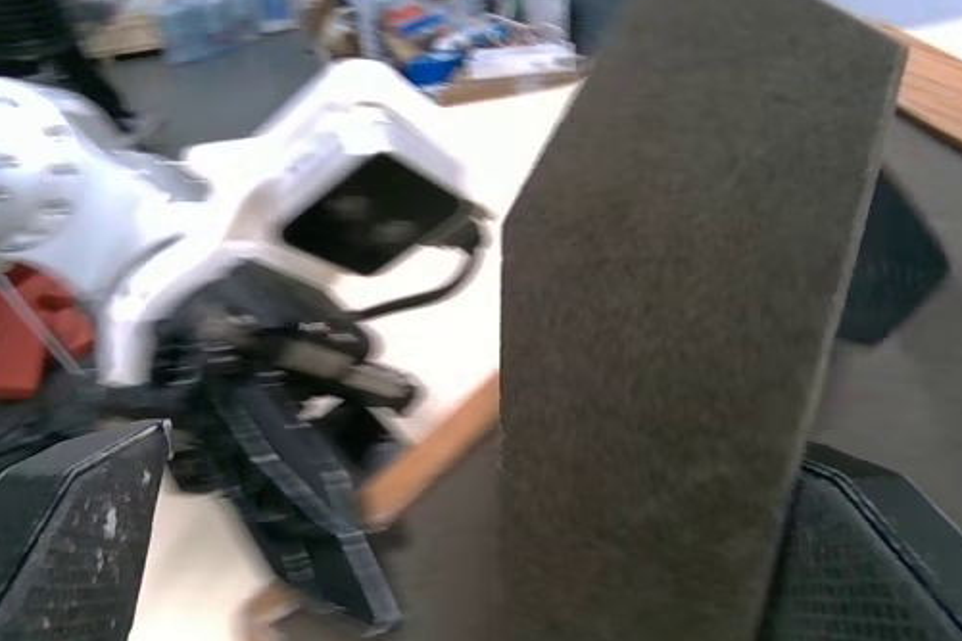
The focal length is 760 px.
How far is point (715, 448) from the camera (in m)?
0.080
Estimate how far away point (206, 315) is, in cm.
19.5
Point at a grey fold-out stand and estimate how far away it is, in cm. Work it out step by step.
Pixel: (684, 229)
Edge pixels: (503, 355), (806, 432)
Span in pixels = √((806 - 503)² + (432 - 355)²) = 313 px
Actual span ≈ 3.4 cm
Distance from the camera = focal length · actual span / span in pixels = 760 · 3.4 / 313 = 8.3 cm
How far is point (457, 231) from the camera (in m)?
0.223
